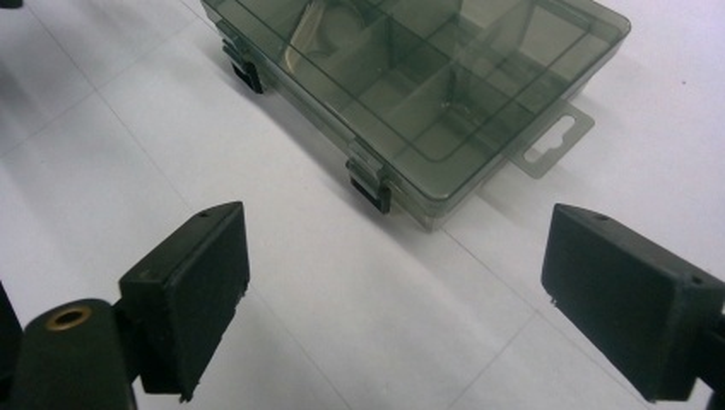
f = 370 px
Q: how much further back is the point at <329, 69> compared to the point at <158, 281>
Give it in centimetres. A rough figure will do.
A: About 13 cm
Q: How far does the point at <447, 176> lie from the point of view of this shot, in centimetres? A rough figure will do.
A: About 15 cm
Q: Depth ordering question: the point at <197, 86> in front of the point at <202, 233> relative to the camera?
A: No
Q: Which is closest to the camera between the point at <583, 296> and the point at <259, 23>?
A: The point at <583, 296>
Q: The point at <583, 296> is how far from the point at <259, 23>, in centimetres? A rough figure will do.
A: About 20 cm
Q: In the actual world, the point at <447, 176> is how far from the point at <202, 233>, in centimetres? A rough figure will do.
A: About 10 cm
